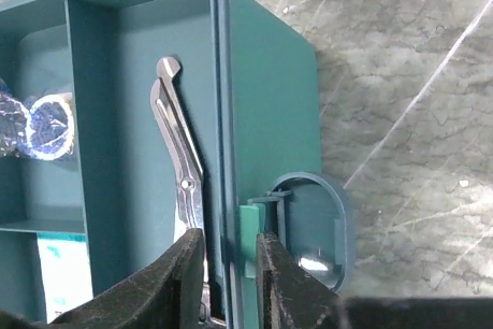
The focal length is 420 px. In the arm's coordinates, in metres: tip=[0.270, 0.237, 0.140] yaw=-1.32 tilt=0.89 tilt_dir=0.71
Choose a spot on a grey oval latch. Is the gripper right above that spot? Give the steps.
Grey oval latch: at (309, 211)
Going straight down, the gripper lands at: (236, 233)
Gap right in the picture: about 0.020 m
Gap up in the picture: about 0.007 m
Picture right, in the arm's axes = (cos(yaw), sin(yaw)) = (cos(-1.32), sin(-1.32)) = (0.248, -0.969)
Picture up, in the arm's axes = (-sin(yaw), cos(yaw)) = (0.969, 0.248)
Move = gap right * picture right + gap up * picture up = 0.020 * (0.248, -0.969) + 0.007 * (0.969, 0.248) = (0.012, -0.018) m
Goal = tip + move = (0.270, 0.237) + (0.012, -0.018) = (0.282, 0.219) m
Distance to move = sqrt(0.012^2 + (-0.018)^2) = 0.022 m
Lined up (within 0.02 m)? 0.022 >= 0.02, so no
